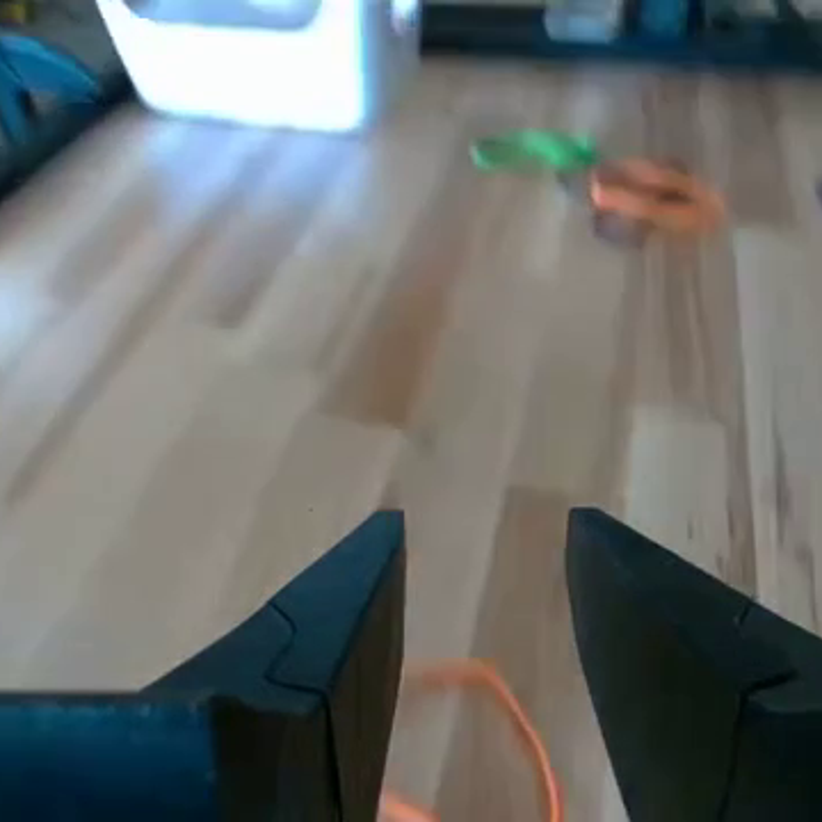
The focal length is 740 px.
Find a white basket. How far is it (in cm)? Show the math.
Position in the image: (309, 78)
Edges: (124, 66), (414, 66)
Apparent span = 414 − 124 = 290 px
Physical span ≈ 19.2 cm
Distance from the camera = focal length × physical span ÷ apparent span = 740 × 19.2 ÷ 290 = 49.0 cm
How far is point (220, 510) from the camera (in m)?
0.27
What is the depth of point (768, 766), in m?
0.06
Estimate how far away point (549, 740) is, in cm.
21.0
